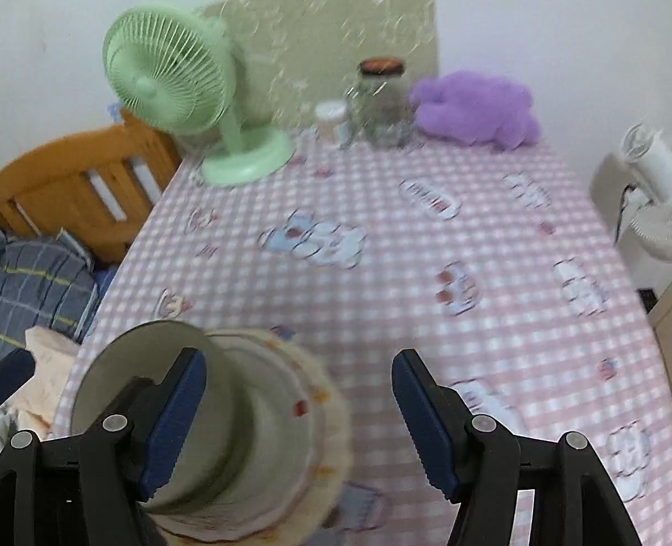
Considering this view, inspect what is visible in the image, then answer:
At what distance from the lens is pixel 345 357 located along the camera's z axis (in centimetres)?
31.8

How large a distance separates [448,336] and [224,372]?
0.222 meters

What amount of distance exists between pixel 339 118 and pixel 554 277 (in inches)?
15.32

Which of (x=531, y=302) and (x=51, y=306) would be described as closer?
(x=531, y=302)

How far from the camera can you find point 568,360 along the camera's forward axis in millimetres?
277

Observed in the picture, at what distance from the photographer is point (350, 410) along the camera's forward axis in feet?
0.933

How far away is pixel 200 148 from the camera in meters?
0.637

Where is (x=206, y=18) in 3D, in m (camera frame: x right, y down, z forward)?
(-0.213, -0.450, 0.446)

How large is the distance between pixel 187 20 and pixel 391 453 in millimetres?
491

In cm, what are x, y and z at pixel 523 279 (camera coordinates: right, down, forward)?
(21.3, 0.8, 34.6)

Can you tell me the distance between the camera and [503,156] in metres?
0.496

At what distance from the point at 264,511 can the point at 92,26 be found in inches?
31.87

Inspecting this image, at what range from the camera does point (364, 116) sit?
503 mm

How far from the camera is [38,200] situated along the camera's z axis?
2.410ft

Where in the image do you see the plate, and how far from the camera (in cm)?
(312, 448), 21.9 cm

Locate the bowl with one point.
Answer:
(199,422)

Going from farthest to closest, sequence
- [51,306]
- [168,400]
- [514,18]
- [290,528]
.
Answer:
1. [51,306]
2. [514,18]
3. [290,528]
4. [168,400]

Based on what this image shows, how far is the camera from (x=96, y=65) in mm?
482

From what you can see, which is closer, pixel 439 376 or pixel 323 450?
pixel 323 450
